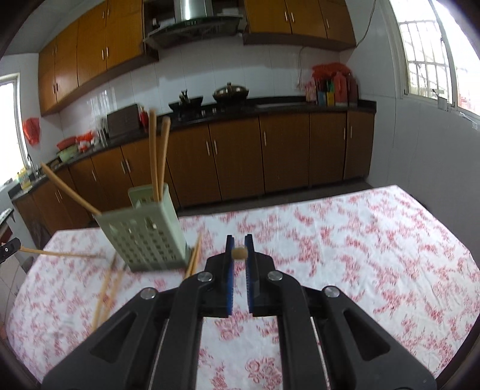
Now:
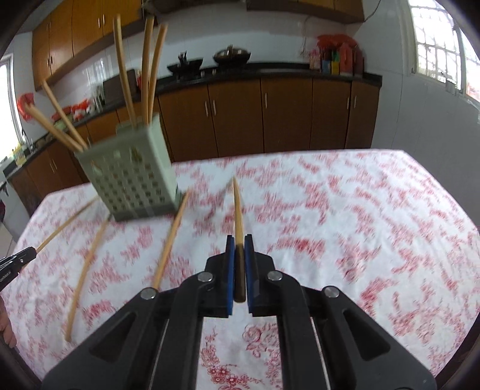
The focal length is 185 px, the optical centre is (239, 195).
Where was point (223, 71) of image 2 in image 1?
[223, 109]
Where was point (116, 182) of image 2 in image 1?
[132, 242]
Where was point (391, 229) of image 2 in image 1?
[377, 273]
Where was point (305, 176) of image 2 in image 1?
[300, 229]
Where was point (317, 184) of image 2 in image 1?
[310, 237]
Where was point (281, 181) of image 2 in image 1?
[278, 236]
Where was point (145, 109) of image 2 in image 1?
[157, 188]
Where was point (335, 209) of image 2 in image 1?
[325, 261]
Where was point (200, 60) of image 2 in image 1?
[200, 98]
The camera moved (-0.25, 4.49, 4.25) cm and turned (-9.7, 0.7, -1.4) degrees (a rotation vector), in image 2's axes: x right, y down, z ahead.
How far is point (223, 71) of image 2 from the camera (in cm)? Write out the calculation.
Same point in image 1: (223, 109)
Lens distortion: too large to triangulate
Depth by eye: about 119.7 cm
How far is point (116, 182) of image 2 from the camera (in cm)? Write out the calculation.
Same point in image 1: (132, 242)
Lens distortion: too large to triangulate
Depth by eye: about 21.3 cm
